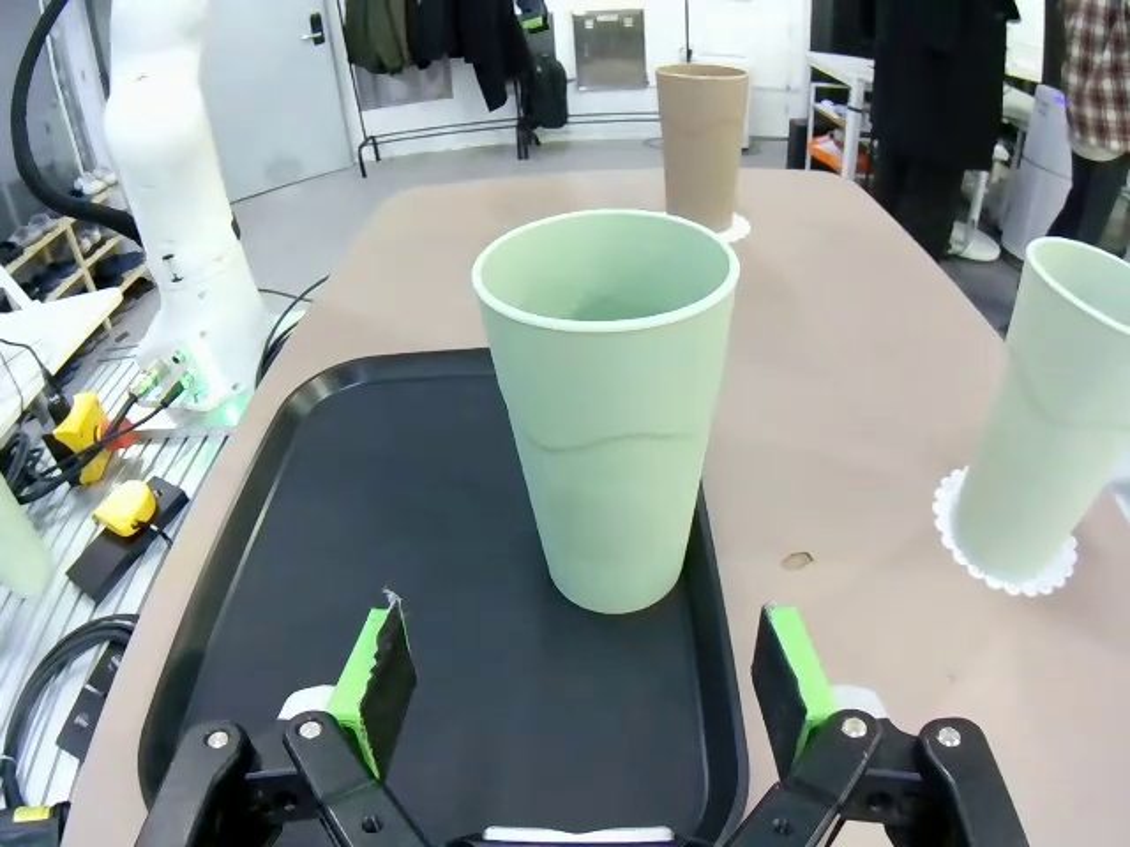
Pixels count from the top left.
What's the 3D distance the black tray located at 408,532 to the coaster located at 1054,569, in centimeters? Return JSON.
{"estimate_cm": 36}
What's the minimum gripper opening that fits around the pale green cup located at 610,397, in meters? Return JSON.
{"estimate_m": 0.07}
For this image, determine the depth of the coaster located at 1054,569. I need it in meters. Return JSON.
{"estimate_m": 0.27}
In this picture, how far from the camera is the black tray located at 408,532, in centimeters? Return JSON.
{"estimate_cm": 33}
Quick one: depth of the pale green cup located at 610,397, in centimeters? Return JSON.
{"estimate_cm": 19}
